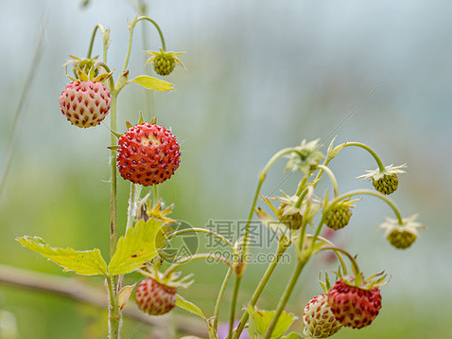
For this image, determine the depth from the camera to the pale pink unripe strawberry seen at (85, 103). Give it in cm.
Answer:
Approximately 17.6 cm.
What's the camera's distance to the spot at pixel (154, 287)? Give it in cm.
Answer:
Approximately 16.7 cm.
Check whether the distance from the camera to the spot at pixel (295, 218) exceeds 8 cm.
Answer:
Yes.
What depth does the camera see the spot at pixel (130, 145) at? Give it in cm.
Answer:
Approximately 17.2 cm.
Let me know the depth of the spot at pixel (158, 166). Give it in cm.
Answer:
Approximately 17.3 cm.
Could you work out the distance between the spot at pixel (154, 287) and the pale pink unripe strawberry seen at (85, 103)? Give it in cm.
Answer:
Approximately 3.9 cm.
